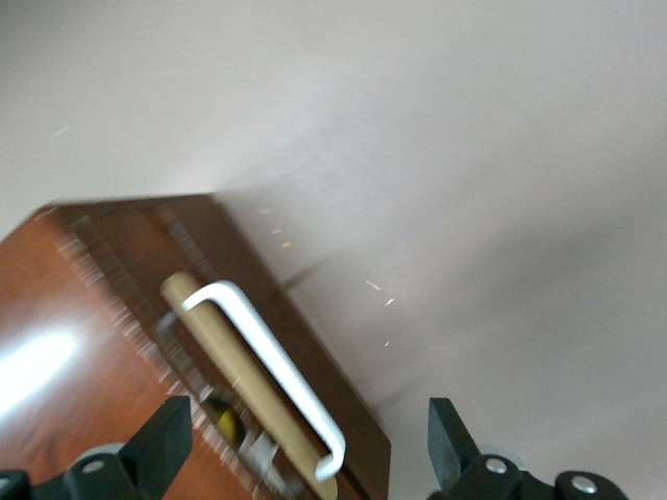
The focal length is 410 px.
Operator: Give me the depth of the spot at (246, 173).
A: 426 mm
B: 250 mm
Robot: A
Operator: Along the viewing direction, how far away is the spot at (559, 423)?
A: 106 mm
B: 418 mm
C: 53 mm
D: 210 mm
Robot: B
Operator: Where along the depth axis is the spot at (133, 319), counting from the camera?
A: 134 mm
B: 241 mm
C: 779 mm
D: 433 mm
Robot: B
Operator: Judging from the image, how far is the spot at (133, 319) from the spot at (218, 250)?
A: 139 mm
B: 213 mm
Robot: A
